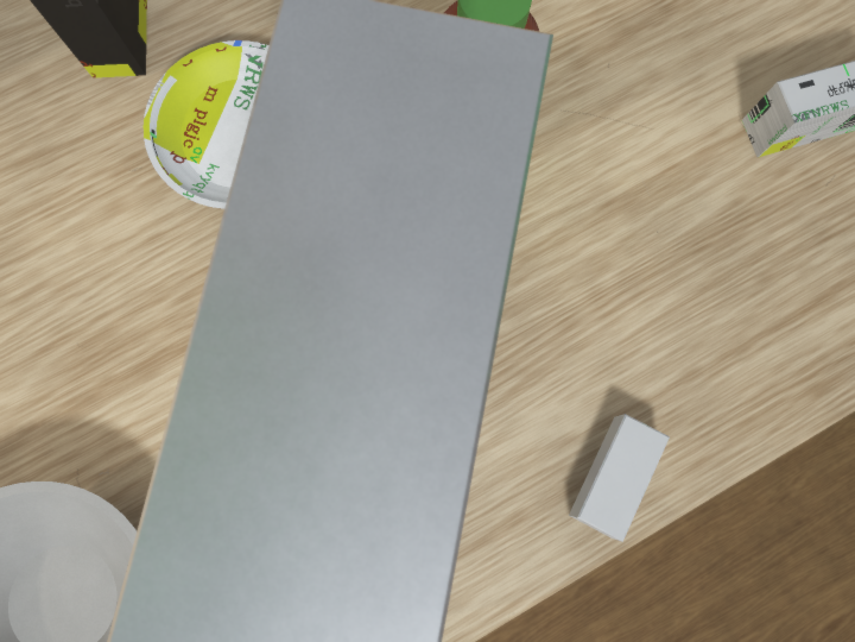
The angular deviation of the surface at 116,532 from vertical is 38 degrees.
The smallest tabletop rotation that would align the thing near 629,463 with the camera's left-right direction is 62 degrees.
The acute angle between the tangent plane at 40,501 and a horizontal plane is 54 degrees.
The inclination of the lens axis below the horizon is 78 degrees.
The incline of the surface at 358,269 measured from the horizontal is 0 degrees.
